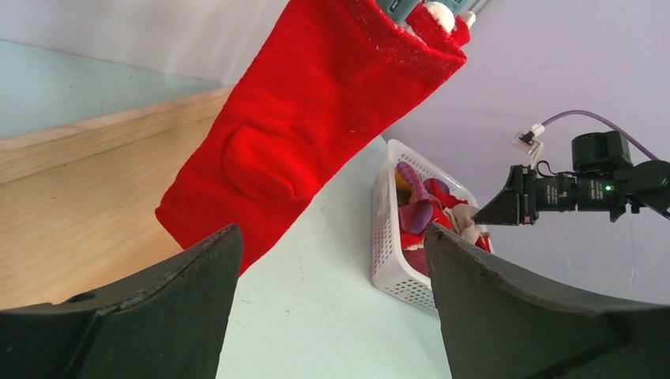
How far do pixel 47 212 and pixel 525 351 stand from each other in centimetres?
42.8

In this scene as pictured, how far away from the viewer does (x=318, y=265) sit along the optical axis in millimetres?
519

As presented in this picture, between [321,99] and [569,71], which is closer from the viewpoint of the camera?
[321,99]

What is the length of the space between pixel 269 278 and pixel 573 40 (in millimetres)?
766

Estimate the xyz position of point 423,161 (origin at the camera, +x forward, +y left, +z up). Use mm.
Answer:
(747, -192, 64)

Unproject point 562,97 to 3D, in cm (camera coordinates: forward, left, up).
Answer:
(71.9, -48.4, 19.9)

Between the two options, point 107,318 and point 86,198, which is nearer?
point 107,318

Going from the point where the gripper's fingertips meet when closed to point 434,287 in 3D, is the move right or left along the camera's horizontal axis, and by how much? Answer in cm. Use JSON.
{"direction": "right", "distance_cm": 4.0}

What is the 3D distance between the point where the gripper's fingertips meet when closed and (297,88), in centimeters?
8.5

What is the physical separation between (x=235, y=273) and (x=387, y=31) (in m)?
0.123

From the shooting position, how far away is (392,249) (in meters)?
0.501

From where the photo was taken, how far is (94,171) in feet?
1.293

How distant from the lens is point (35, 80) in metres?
0.427

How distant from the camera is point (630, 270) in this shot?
0.658m

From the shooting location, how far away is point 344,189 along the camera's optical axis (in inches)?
26.98

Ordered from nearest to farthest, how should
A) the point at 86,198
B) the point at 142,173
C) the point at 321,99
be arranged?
the point at 321,99, the point at 86,198, the point at 142,173

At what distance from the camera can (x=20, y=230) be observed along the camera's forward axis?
0.317m

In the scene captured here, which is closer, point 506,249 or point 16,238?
point 16,238

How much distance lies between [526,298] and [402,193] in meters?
0.553

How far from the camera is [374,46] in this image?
15.8 centimetres

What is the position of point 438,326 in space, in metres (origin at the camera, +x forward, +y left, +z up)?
(0.597, -0.180, -0.240)

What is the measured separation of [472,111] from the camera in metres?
0.847

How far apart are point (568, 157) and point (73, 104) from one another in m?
0.884

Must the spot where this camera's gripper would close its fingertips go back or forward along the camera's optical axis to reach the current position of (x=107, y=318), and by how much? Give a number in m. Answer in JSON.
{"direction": "back", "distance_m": 0.088}

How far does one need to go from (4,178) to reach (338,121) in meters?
0.352

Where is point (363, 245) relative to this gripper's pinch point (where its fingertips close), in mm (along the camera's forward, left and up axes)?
(461, -49, -82)

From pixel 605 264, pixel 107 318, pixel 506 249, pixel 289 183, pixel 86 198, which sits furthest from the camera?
pixel 506 249
